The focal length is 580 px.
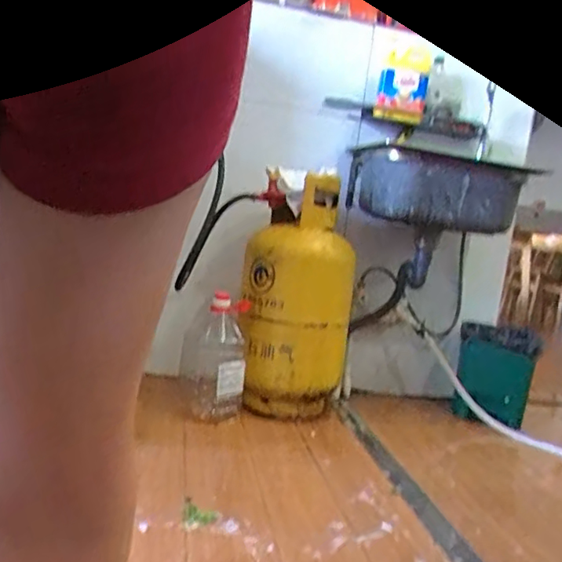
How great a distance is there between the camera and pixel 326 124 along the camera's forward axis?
5.176 feet

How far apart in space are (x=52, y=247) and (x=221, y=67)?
0.310ft

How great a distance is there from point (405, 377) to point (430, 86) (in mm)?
843

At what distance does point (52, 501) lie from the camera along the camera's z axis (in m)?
0.251

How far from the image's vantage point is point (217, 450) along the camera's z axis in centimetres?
129.5

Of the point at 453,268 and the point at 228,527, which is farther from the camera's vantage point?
the point at 453,268

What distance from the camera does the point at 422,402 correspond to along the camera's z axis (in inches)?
74.57

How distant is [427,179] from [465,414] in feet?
2.442

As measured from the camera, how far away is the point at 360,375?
178.4 centimetres

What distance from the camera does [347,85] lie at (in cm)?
164.1

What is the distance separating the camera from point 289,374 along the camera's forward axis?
4.745ft

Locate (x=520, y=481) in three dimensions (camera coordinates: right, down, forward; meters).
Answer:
(0.559, 0.467, 1.346)

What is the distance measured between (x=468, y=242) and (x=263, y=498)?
40.24 inches

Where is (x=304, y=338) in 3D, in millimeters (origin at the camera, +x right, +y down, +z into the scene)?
(57, 143, 1434)

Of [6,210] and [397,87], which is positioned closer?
[6,210]

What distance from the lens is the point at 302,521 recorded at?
1.055m

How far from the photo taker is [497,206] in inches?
55.13

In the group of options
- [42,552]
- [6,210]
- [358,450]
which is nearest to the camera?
[6,210]

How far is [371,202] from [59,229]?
1.405 metres

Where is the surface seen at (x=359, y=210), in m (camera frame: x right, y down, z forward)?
(0.224, -0.201, 1.656)

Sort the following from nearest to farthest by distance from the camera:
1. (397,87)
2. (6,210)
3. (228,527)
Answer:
(6,210), (228,527), (397,87)

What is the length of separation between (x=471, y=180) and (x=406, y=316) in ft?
1.531

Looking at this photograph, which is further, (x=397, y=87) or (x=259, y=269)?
(x=397, y=87)
